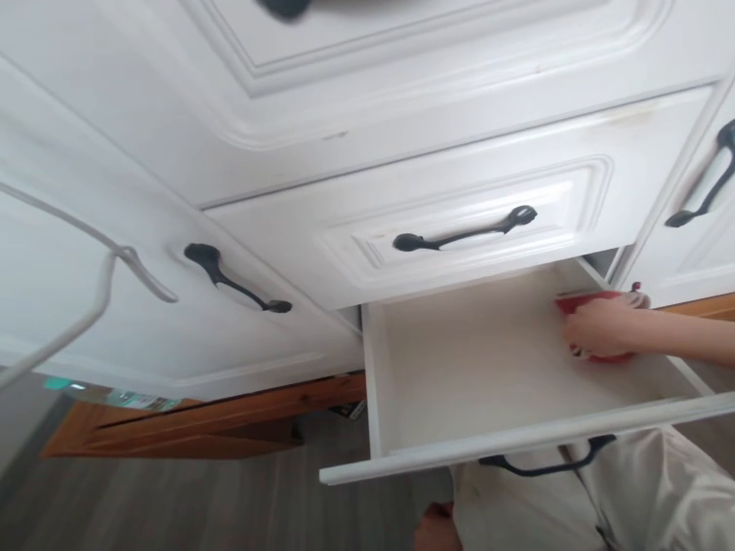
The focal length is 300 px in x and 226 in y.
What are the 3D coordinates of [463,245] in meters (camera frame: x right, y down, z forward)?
(0.089, -0.037, 0.267)

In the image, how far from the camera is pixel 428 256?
1.042 ft

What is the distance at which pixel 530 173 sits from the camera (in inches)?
9.28

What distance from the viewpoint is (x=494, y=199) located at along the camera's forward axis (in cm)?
25.8

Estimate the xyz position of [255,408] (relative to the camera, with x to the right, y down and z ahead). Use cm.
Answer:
(-22.4, 36.9, 67.8)

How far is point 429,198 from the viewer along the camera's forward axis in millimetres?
259

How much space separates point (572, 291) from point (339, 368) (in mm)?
457

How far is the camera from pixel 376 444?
0.331 meters

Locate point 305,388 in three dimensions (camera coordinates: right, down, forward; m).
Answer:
(-0.121, 0.313, 0.659)

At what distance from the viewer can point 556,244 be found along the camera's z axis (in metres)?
0.310

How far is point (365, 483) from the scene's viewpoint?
853mm

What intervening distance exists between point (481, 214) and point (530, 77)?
0.417 feet

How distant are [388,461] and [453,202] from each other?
0.300m

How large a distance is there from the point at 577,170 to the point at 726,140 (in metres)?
0.116

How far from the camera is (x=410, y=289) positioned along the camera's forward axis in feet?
1.273

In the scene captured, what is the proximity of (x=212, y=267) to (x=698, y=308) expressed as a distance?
0.765m

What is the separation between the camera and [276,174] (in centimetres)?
23.8
